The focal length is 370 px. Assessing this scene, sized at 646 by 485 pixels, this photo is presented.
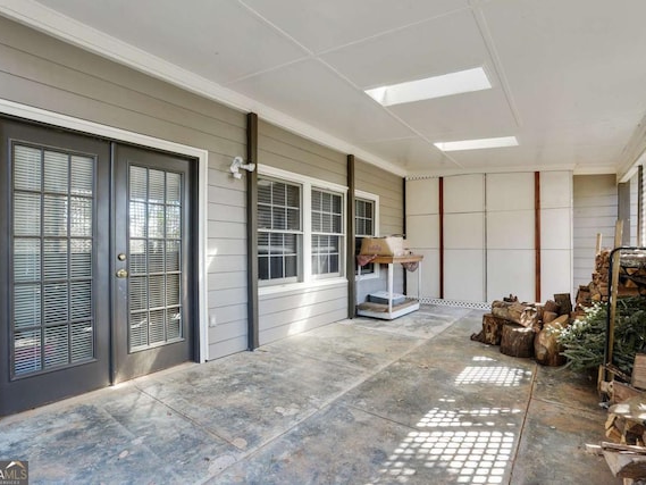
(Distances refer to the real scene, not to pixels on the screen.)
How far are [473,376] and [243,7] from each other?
140 inches

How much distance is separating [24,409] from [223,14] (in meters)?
3.07

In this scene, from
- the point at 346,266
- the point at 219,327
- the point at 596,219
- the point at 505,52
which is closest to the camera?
the point at 505,52

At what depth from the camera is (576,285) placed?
721 cm

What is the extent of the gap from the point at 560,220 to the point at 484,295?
191cm

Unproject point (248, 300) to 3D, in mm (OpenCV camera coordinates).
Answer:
(-837, 644, 4124)

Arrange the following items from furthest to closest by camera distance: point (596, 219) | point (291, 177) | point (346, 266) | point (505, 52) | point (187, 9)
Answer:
point (596, 219) → point (346, 266) → point (291, 177) → point (505, 52) → point (187, 9)

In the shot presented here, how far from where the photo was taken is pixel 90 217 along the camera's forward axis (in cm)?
292

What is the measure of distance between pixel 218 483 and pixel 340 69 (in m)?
3.18

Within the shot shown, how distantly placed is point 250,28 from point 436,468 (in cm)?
308

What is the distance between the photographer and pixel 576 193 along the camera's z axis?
7243 millimetres

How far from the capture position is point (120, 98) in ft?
9.93

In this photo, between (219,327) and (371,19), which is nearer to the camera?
(371,19)

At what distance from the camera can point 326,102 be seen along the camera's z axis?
4098mm

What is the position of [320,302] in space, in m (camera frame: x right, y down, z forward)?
(-0.04, 0.87, 5.35)

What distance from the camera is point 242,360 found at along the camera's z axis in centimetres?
379

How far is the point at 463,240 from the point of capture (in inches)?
295

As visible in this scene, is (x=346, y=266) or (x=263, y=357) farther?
(x=346, y=266)

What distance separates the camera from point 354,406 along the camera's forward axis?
278cm

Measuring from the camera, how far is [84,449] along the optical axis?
2.14 m

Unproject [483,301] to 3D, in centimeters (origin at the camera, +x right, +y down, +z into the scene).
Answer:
(314, 116, 731)

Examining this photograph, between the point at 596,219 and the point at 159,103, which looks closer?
the point at 159,103

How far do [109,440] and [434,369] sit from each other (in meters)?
2.75
